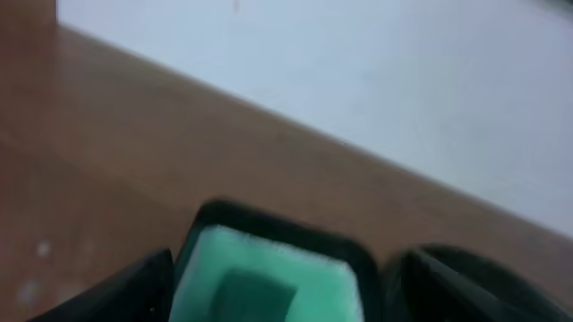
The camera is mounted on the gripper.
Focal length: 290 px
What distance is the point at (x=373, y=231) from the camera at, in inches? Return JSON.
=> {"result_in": 16.1}
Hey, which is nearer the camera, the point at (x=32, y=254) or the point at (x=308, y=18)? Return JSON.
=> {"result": "point at (x=32, y=254)"}
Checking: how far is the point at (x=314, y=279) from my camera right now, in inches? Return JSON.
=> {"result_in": 11.5}
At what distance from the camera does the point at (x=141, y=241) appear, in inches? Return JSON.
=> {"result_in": 10.5}
